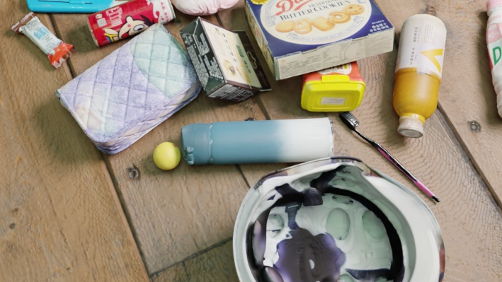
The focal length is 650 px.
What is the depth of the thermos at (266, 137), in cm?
94.4
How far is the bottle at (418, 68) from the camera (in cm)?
98.1
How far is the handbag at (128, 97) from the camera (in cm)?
97.3
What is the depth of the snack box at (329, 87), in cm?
97.7
